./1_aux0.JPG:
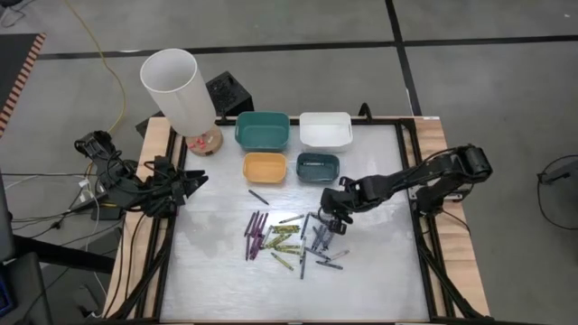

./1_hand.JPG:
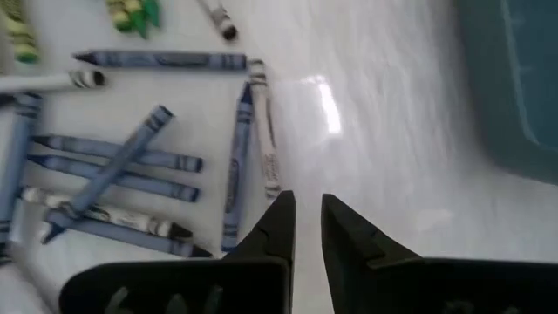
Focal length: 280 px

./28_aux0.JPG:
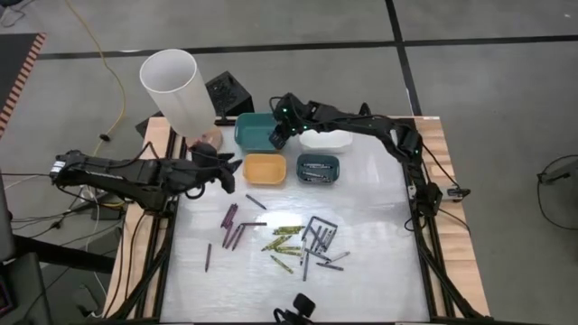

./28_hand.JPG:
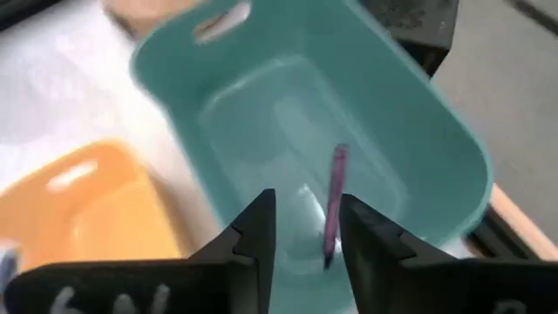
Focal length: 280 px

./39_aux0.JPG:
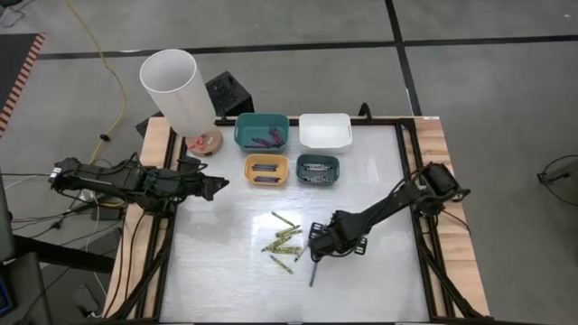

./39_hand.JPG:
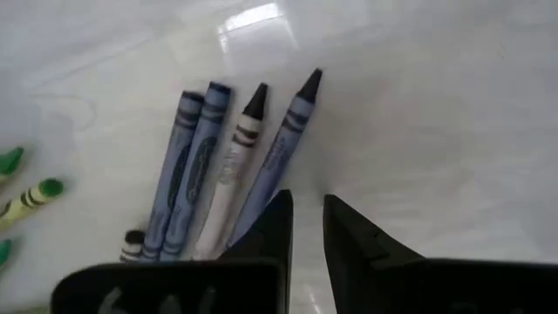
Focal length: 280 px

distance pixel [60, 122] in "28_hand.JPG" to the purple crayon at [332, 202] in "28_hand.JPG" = 26.7cm
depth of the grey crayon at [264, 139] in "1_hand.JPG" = 15.2cm
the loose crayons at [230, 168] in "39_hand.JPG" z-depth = 10.8cm
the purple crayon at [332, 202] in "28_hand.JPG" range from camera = 21.6cm
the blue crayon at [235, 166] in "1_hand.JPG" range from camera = 14.8cm
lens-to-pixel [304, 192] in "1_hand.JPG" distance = 15.2cm
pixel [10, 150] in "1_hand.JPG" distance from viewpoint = 14.5cm
